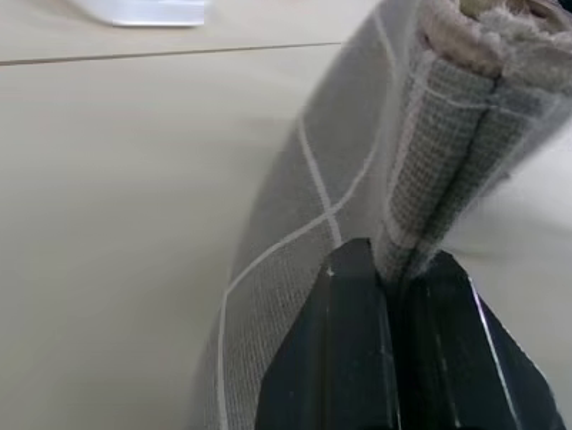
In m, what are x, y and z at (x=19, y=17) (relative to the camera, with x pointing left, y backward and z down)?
(0.142, -0.314, -0.105)

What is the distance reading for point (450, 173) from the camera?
0.065m

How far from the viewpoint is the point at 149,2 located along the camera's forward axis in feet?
1.136

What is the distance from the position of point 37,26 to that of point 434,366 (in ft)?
1.033

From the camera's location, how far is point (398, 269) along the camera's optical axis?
0.238 feet

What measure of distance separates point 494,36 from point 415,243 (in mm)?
26

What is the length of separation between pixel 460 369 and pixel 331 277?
0.064 ft

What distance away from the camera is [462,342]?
0.063 m

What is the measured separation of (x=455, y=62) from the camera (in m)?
0.061

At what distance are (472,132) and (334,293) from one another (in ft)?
0.083

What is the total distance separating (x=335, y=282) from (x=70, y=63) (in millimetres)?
263

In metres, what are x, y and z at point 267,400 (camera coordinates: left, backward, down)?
(0.002, -0.063, 0.021)

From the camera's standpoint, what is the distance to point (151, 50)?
33.5cm

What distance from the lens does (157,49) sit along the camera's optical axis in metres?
0.340

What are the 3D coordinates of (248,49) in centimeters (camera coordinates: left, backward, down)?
(2.5, -39.1, -11.3)

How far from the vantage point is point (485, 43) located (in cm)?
6.0

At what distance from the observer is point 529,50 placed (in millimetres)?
59
